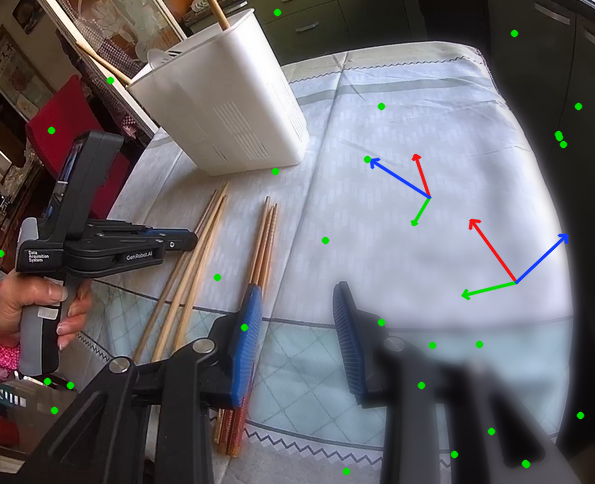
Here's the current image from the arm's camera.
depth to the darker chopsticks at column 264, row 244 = 24.7cm
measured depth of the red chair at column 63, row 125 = 73.9cm
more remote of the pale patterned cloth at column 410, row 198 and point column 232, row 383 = the pale patterned cloth at column 410, row 198
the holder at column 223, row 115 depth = 23.3cm
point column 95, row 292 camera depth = 32.1cm
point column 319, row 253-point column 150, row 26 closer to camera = point column 319, row 253
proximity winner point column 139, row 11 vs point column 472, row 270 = point column 472, row 270
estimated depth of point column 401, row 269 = 19.4cm
